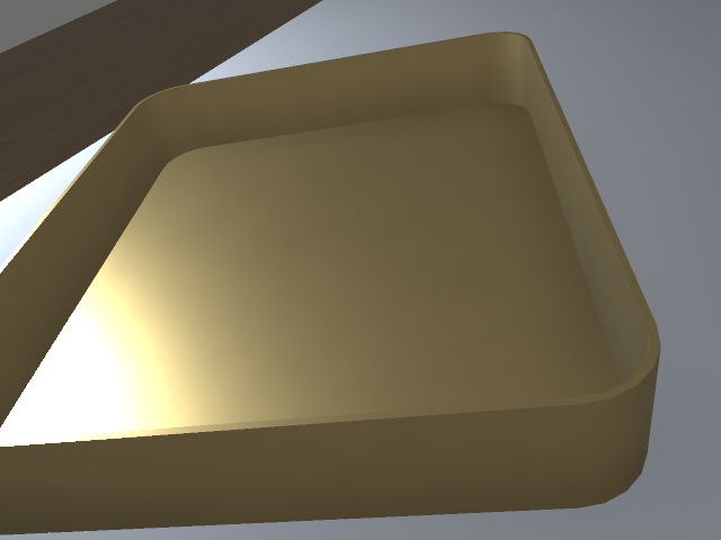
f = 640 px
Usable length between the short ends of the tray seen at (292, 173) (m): 0.34
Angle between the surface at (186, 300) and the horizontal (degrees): 0
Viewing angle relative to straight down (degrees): 53
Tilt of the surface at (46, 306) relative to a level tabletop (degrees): 90
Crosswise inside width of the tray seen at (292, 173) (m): 0.29
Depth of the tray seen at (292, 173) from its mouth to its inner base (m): 0.05
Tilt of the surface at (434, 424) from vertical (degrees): 0
